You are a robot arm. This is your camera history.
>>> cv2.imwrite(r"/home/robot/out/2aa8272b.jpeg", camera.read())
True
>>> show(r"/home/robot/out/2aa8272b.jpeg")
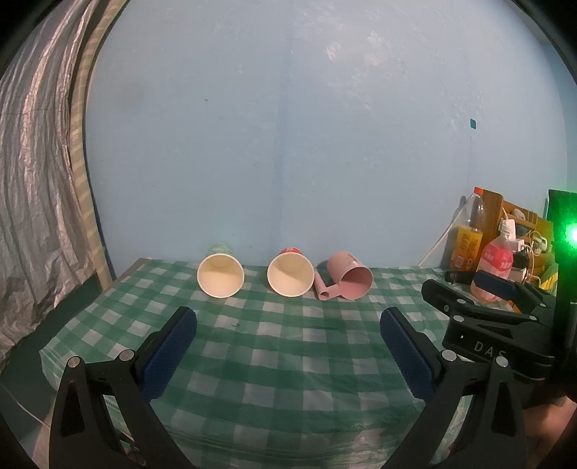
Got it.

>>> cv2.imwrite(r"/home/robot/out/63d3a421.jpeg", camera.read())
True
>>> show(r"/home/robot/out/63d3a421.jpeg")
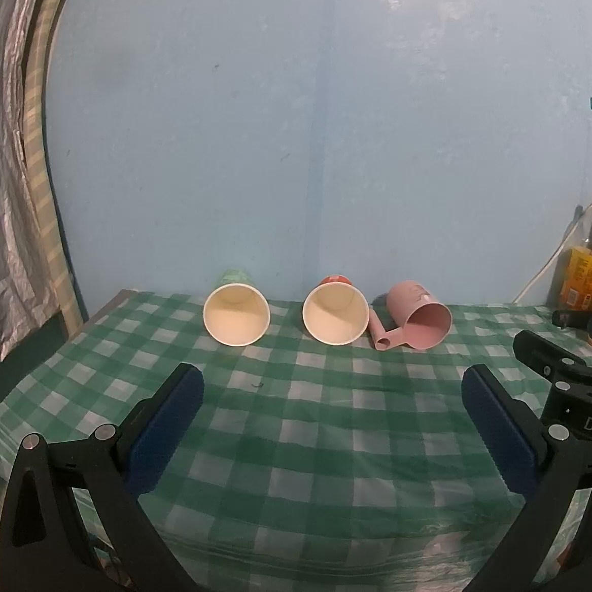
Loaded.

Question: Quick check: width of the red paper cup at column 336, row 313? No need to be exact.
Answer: 90 millimetres

